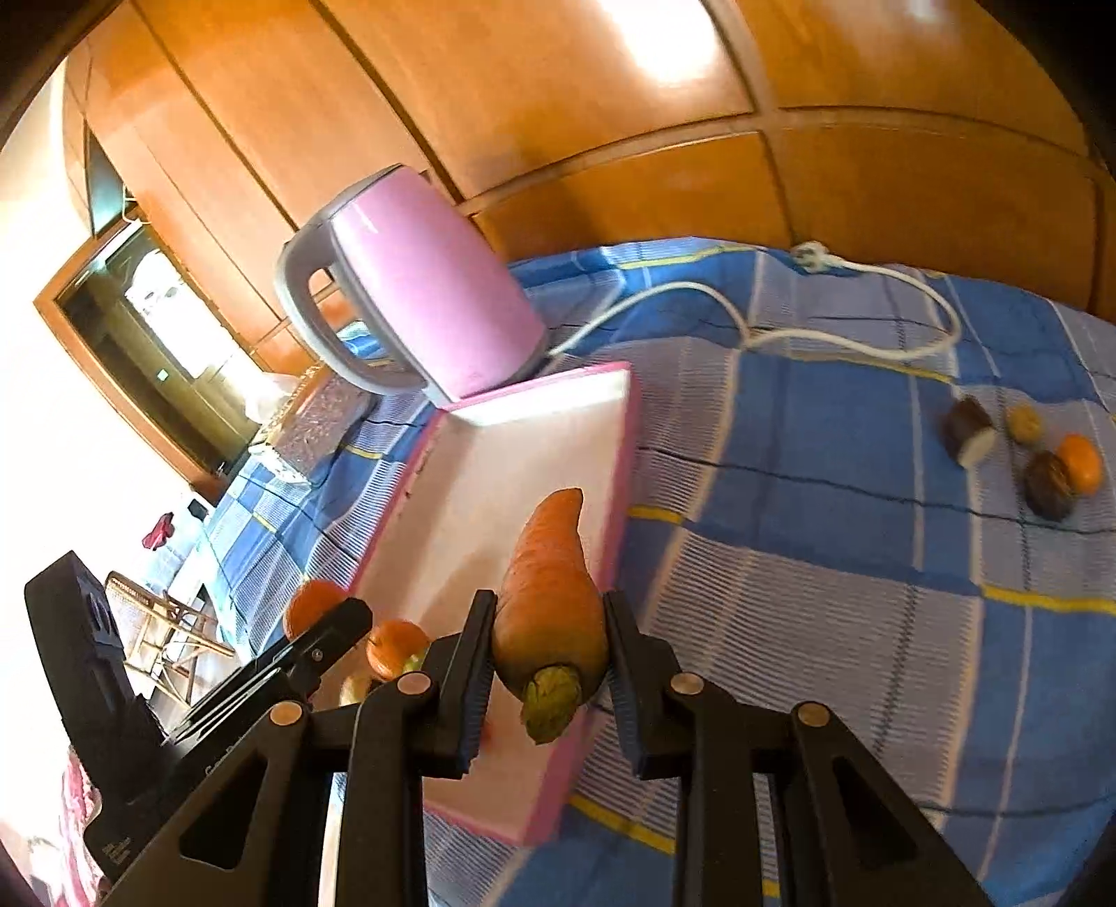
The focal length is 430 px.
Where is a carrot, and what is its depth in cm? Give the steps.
Pixel: (550, 594)
Edge pixels: (493, 625), (603, 610)
Size in the image = √((603 − 493)² + (625 − 610)²) = 111 px
Actual size ≈ 2.8 cm
Depth = focal length × actual size / size in the image = 430 × 2.8 / 111 = 10.8 cm
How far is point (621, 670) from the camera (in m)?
0.086
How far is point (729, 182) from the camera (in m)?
0.305
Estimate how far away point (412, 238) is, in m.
0.293
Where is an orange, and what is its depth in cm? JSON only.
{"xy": [312, 603], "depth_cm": 17.3}
